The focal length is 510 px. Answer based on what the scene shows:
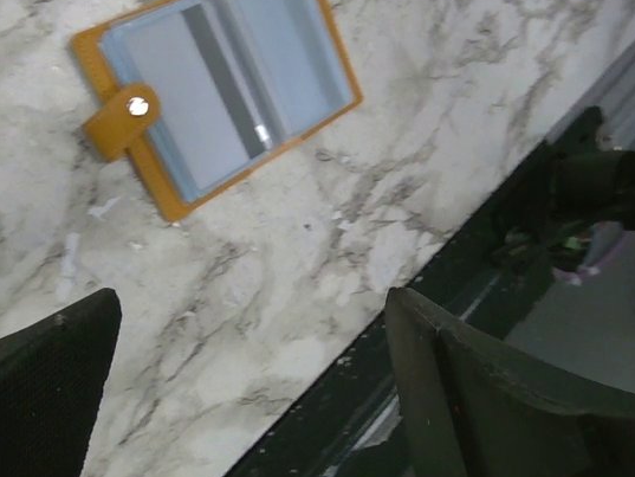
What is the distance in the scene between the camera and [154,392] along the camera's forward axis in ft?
0.913

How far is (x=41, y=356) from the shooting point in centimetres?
9.4

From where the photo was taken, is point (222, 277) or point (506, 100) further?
point (506, 100)

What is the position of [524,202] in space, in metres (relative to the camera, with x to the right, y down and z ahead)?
(0.183, -0.032, 0.472)

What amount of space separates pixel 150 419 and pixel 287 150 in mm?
177

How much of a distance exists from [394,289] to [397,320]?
0.021 m

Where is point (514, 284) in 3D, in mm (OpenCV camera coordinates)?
(178, 42, 479)

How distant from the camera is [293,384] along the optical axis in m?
0.339

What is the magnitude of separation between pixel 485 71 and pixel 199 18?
26.2cm

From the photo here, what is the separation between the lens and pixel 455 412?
97mm

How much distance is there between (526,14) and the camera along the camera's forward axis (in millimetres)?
459

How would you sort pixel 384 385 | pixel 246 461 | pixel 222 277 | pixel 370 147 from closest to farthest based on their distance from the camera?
pixel 222 277 < pixel 246 461 < pixel 370 147 < pixel 384 385

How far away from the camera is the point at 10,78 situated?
0.220 m

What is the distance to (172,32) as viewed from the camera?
0.254m

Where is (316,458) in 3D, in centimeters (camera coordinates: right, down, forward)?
(-0.1, 15.3, 35.6)

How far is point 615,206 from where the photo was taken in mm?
449

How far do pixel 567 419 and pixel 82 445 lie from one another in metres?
0.102

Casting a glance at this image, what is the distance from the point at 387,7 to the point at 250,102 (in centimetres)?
14.0

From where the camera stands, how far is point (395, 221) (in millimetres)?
382

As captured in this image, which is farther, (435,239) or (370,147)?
(435,239)

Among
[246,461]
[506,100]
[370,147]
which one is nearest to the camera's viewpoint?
[246,461]

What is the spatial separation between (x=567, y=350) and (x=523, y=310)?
0.329ft

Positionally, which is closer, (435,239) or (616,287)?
(435,239)
